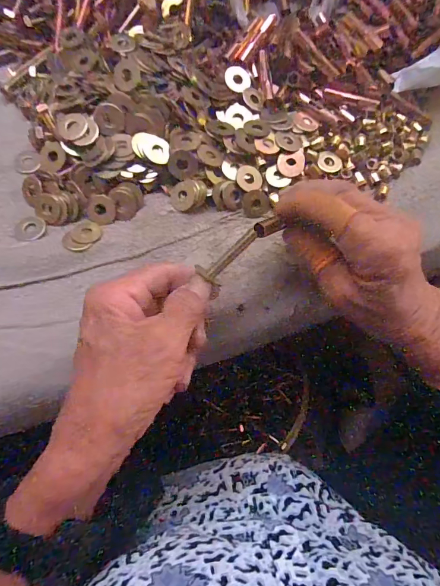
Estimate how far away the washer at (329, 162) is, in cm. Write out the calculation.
Edges: (316, 162), (342, 163)
Physical span ~ 2.1 cm
Span in pixels = sqrt((342 - 316)**2 + (163 - 162)**2) = 26 px
Focal length ~ 380 px
Depth = focal length * physical span / span in pixels = 380 * 2.1 / 26 = 30.7 cm
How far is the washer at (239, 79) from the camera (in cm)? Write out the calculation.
Edges: (237, 65), (237, 93)
Physical span ~ 2.2 cm
Span in pixels = 93 - 65 = 28 px
Depth = focal length * physical span / span in pixels = 380 * 2.2 / 28 = 29.9 cm
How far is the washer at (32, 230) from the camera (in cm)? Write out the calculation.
Edges: (14, 229), (47, 229)
Physical span ~ 2.4 cm
Span in pixels = 47 - 14 = 33 px
Depth = focal length * physical span / span in pixels = 380 * 2.4 / 33 = 27.6 cm
